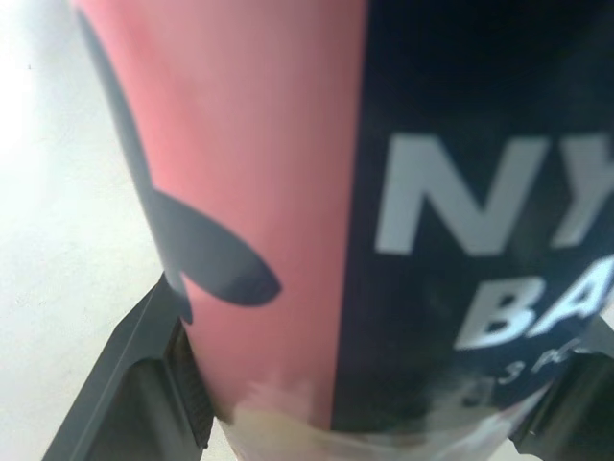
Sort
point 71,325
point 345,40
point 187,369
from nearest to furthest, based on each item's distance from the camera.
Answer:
1. point 345,40
2. point 187,369
3. point 71,325

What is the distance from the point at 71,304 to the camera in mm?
120

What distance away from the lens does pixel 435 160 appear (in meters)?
0.038

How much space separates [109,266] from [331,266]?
0.104m

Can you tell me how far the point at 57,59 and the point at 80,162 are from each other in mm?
46

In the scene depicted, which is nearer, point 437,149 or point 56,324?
point 437,149

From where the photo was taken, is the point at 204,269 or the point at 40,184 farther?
the point at 40,184

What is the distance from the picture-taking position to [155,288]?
68 mm

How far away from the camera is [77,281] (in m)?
0.122

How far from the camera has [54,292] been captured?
4.75 inches

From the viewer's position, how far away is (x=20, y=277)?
0.400ft

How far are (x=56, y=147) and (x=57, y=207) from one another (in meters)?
0.023

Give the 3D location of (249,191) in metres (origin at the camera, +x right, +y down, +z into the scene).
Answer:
(-0.007, -0.004, 0.042)

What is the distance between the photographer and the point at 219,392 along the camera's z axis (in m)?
0.061

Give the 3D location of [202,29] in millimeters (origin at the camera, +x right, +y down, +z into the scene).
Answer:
(-10, -19, 35)

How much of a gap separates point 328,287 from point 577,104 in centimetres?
3.2

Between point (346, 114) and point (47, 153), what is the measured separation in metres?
0.139

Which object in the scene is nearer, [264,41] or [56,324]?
[264,41]

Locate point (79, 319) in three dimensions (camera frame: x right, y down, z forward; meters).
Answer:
(-0.073, 0.028, 0.118)

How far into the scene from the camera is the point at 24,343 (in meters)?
0.116

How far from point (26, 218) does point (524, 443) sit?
15.3cm

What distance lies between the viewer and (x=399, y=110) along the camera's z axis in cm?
3.6

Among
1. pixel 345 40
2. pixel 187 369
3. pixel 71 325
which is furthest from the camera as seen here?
pixel 71 325
